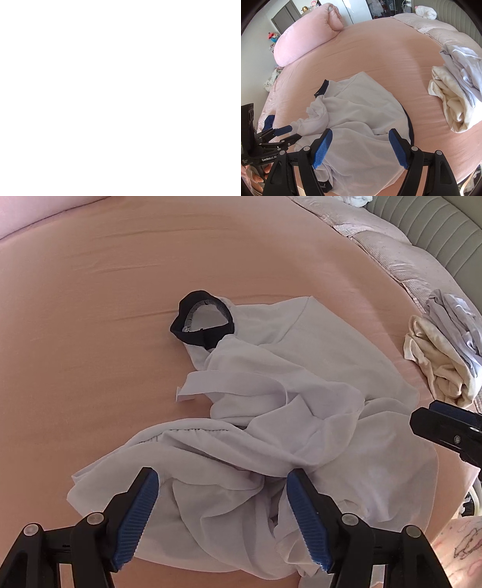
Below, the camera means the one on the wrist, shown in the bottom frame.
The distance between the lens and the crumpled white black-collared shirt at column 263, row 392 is 16.1 cm.
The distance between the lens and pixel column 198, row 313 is 24.0 cm.
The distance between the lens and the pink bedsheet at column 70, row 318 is 21.4 cm.
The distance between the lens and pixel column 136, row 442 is 13.2 cm.
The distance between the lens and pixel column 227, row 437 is 12.9 cm.
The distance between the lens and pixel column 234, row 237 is 37.1 cm.
